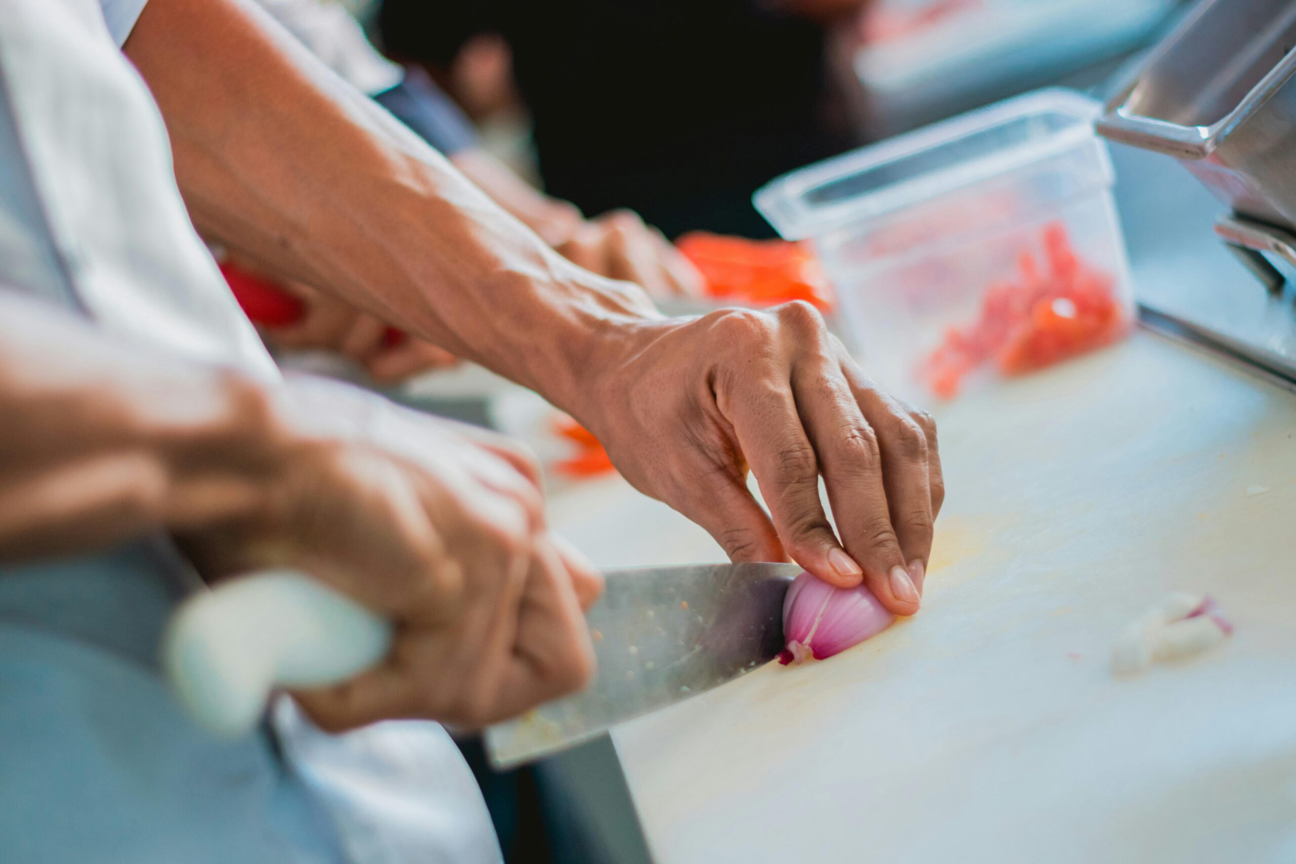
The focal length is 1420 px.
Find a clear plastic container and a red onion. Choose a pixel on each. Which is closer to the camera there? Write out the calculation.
Clear plastic container: at (968, 242), depth ≈ 86.2 cm
Red onion: at (828, 619), depth ≈ 61.3 cm
Compare the depths: 61.3 < 86.2
Closer: red onion
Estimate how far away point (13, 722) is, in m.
0.47
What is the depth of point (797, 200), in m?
0.92
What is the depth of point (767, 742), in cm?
59.1
